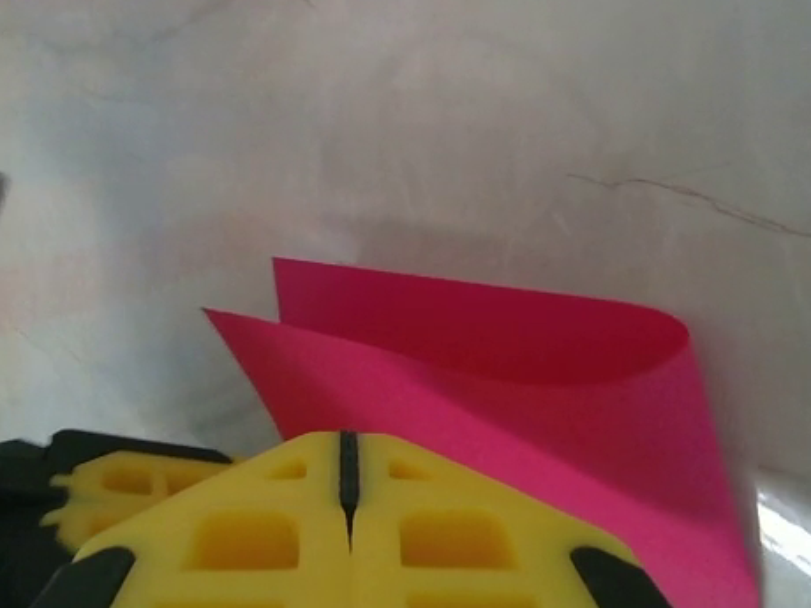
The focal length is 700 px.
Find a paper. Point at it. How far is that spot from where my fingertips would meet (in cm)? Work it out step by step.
Where the fingertips would meet: pixel (351, 473), depth ≈ 9.3 cm
Paper: pixel (566, 395), depth ≈ 10.2 cm
Ahead = object depth − fingertip depth = 10.2 − 9.3 = 0.9 cm
Right of the fingertips ≈ 3.2 cm
Down from the fingertips ≈ -0.8 cm
Distance = √(ahead² + right² + down²) = √(0.9² + 3.2² + (-0.8)²) = 3.4 cm
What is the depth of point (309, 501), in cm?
7.2
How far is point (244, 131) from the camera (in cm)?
15.0
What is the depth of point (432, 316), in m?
0.12
